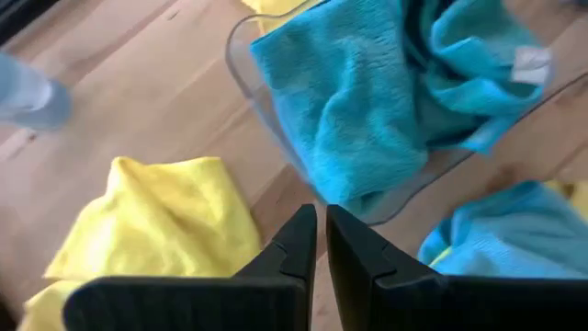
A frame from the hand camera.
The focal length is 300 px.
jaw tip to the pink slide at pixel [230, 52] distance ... Pink slide not visible.
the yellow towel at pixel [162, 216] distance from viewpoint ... 26.8 centimetres.
